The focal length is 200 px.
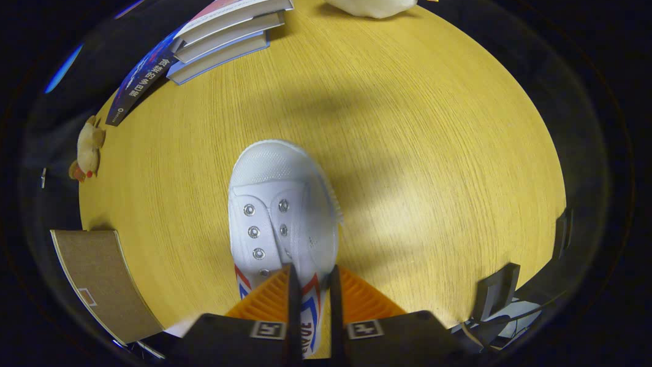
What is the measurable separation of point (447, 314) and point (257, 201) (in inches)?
9.62

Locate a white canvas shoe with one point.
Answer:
(277, 207)

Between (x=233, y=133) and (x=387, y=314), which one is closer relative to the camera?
(x=387, y=314)

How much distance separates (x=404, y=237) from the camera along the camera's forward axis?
0.545ft

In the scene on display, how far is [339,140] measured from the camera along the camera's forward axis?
0.605ft

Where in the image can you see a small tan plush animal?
(87,151)

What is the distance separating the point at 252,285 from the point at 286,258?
41 mm

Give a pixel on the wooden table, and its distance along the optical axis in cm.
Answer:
[409, 145], 17.6 cm

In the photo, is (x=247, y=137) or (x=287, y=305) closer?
(x=287, y=305)

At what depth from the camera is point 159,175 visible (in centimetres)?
20.2

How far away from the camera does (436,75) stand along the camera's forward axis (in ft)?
0.598

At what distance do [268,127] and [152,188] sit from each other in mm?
196

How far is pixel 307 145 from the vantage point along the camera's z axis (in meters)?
0.187

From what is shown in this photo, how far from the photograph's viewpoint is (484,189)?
16.1cm

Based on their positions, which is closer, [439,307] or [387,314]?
[387,314]

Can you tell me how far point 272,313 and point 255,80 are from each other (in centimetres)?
25.9

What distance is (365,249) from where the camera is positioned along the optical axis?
16.9 centimetres

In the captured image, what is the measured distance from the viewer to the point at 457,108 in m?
0.175

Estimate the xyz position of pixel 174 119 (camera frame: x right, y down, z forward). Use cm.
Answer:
(-21.1, -10.6, 21.1)

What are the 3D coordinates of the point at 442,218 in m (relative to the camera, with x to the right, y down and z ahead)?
(0.110, 0.037, 0.163)
